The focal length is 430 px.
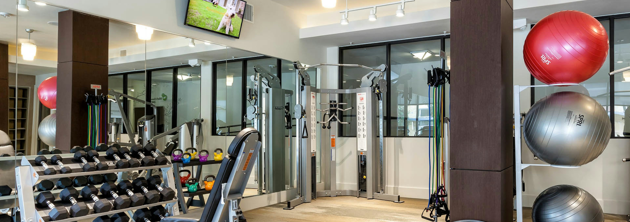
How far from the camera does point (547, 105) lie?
276cm

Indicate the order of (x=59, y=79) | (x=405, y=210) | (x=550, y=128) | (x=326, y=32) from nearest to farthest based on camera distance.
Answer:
(x=550, y=128), (x=59, y=79), (x=405, y=210), (x=326, y=32)

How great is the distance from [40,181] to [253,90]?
112 inches

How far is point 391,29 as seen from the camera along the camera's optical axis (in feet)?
19.8

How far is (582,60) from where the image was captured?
2.64m

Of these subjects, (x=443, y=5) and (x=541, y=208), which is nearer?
(x=541, y=208)

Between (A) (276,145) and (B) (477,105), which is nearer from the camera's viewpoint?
(B) (477,105)

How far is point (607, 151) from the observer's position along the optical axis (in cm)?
509

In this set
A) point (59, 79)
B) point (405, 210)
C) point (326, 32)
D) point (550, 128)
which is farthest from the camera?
point (326, 32)

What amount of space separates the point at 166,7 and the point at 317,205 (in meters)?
3.16

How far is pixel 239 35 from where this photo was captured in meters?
5.55

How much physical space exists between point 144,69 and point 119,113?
1.64ft

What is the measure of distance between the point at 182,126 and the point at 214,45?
3.51 ft

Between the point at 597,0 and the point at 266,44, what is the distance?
4.14 meters

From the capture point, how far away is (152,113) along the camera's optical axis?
459 centimetres

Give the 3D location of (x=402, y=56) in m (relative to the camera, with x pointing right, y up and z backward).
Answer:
(1.41, 0.88, -6.74)

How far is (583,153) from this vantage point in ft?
8.71

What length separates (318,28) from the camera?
6534 mm

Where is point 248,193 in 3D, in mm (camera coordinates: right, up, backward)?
(-875, -1102, -5801)

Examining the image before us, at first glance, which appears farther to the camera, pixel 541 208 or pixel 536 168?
pixel 536 168

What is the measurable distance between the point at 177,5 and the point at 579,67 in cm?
394

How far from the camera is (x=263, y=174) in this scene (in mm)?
6013

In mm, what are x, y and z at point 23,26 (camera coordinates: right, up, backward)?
(-2276, 662, -3596)
